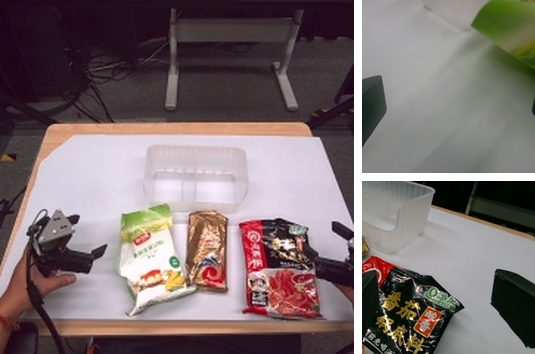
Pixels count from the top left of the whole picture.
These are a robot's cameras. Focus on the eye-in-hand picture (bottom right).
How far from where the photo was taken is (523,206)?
163.3cm

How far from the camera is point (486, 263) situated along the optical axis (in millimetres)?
322

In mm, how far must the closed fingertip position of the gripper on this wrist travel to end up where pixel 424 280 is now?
97

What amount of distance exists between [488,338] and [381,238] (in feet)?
0.706

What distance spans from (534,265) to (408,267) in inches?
10.26

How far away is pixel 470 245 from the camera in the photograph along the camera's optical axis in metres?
0.357

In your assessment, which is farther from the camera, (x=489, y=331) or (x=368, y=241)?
(x=368, y=241)

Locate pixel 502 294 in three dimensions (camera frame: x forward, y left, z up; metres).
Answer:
(0.092, -0.029, -0.015)

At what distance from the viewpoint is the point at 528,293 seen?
0.247 ft

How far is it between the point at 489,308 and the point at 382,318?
0.493 ft

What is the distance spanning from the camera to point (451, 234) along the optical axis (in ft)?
1.235

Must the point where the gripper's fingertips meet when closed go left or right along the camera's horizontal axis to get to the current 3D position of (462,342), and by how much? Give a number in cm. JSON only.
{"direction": "right", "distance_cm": 2.6}

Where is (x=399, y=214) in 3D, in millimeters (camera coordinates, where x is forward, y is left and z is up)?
(227, 73, 80)

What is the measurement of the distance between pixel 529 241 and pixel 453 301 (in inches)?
13.14

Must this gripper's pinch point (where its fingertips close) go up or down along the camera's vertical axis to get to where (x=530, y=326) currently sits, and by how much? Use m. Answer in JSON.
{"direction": "down", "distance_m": 0.019}

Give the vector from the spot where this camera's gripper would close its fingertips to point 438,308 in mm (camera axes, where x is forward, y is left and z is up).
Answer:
(65, 2, -40)

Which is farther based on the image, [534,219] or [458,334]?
[534,219]

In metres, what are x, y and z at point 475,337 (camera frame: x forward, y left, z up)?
(0.200, -0.032, -0.087)

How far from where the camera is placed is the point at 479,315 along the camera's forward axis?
226mm

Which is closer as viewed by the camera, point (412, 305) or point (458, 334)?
point (412, 305)

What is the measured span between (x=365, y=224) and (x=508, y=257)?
291mm

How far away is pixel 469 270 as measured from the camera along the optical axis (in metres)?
0.292

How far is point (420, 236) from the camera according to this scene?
34.1 cm

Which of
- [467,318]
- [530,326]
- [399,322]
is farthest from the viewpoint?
[467,318]

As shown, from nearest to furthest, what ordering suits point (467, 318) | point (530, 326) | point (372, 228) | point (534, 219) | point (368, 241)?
1. point (530, 326)
2. point (467, 318)
3. point (372, 228)
4. point (368, 241)
5. point (534, 219)

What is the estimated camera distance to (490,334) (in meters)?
0.209

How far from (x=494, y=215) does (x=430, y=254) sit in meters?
1.593
